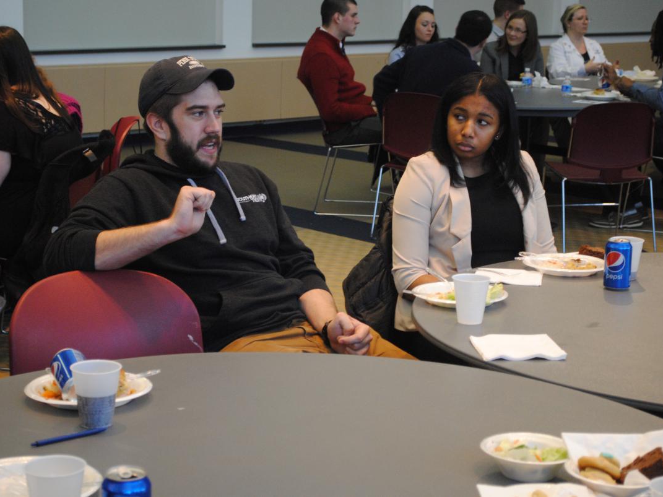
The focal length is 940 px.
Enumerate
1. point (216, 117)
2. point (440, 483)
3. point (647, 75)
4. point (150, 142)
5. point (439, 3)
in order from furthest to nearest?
point (439, 3) > point (150, 142) > point (647, 75) > point (216, 117) > point (440, 483)

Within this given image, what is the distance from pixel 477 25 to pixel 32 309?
4669mm

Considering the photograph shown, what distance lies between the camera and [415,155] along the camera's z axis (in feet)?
18.6

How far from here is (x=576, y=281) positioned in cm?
245

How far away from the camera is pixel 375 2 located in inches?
429

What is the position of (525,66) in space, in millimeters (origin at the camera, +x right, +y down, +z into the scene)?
(1562, -1468, 7615)

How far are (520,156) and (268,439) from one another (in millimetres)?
1785

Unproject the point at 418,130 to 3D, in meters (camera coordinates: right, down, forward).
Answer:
(0.52, -0.69, 5.57)

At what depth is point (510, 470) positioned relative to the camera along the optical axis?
1.27 metres

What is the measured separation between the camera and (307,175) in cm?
794

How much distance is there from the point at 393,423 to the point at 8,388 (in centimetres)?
65

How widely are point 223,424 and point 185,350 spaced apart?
2.26 feet

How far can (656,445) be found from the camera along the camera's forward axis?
4.20 feet

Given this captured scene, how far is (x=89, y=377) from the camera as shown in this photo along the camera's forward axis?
1.41 m

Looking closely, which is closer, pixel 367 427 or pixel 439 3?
pixel 367 427

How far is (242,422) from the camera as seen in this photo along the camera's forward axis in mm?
1468

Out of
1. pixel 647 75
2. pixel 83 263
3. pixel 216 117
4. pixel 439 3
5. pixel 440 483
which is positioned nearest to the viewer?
pixel 440 483

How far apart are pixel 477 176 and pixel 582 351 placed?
115 cm

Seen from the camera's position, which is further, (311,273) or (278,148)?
(278,148)

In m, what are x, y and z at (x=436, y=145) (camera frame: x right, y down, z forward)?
(0.33, -0.32, 2.93)

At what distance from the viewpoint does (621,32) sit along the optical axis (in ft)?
44.7

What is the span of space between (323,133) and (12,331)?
4.62 metres

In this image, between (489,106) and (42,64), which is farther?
(42,64)
